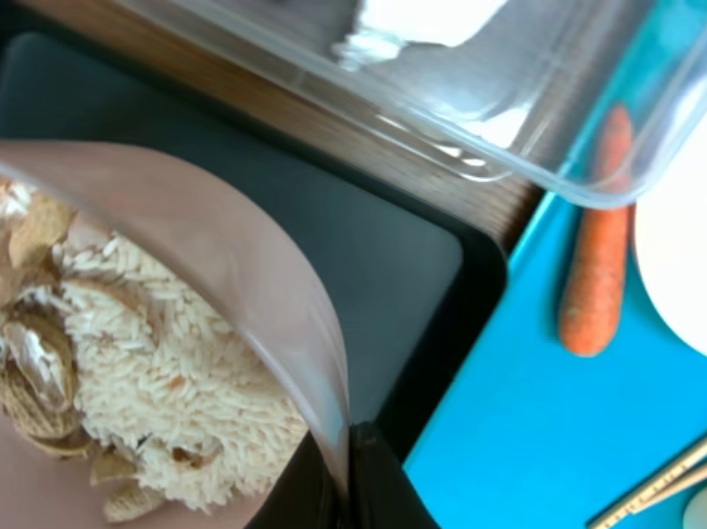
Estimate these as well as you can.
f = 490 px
Relative to my gripper, is the black tray near (11, 79) on the left or the right?
=> Left.
In the camera's picture, would you move the gripper up or down to point at the black tray near (11, 79)?
=> Up.
Report the distance the black tray near (11, 79) lies ahead of the fingertips along the gripper's heading.
=> Approx. 17.7cm.
